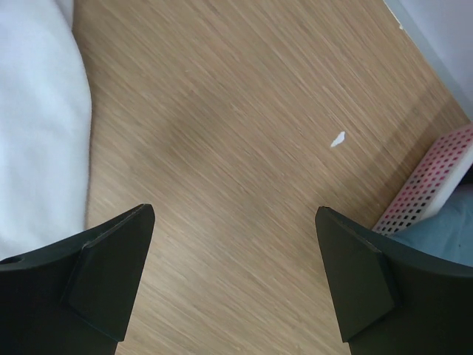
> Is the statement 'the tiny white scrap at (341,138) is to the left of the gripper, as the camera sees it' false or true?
false
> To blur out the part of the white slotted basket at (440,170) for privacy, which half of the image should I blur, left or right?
right
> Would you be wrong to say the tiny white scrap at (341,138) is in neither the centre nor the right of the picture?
yes
